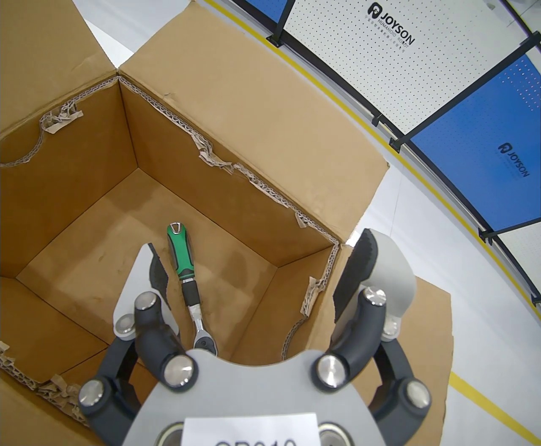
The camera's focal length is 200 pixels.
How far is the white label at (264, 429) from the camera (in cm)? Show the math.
Real size ≈ 3.3 cm
Endpoints: (183, 429), (318, 429)
Size in the image = 318 - 183 = 135 px
Depth = focal length · real size / size in the image = 200 · 3.3 / 135 = 4.9 cm
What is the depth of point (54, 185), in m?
0.205
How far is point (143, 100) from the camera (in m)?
0.200
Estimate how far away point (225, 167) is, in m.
0.219
